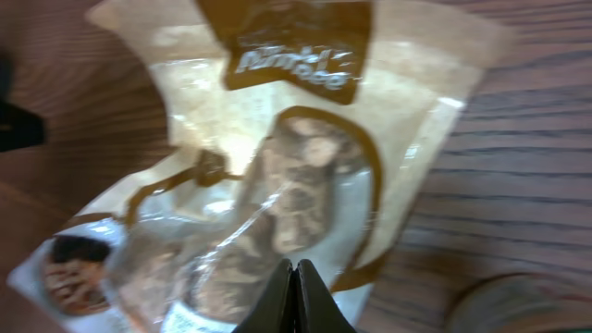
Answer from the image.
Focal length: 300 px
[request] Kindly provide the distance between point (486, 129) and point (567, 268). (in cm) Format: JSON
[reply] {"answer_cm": 5.8}
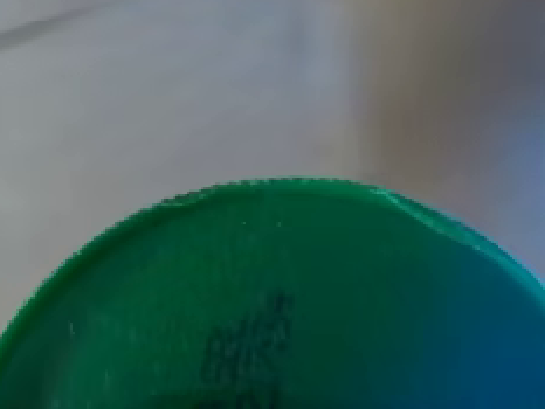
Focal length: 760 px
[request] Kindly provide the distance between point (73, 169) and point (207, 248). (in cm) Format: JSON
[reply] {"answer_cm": 13.6}
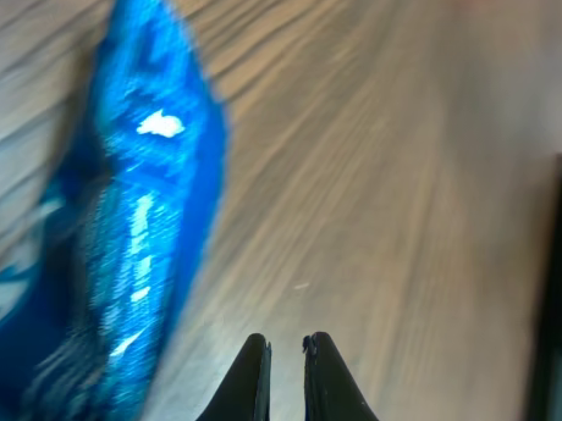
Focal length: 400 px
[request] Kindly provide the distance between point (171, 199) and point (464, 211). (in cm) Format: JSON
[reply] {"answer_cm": 24.5}
